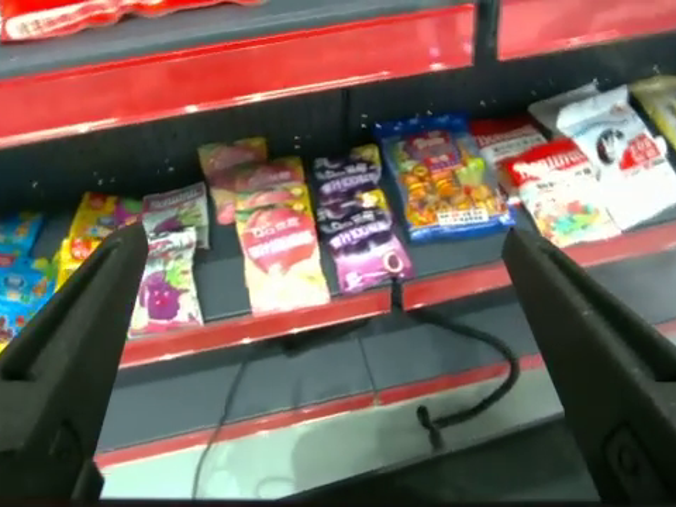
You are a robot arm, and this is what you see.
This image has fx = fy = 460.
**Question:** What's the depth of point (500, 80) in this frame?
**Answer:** 82.3cm

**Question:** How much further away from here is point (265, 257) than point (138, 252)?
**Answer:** 55.9cm

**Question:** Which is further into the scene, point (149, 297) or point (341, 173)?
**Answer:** Point (341, 173)

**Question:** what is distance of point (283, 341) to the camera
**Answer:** 104.0cm

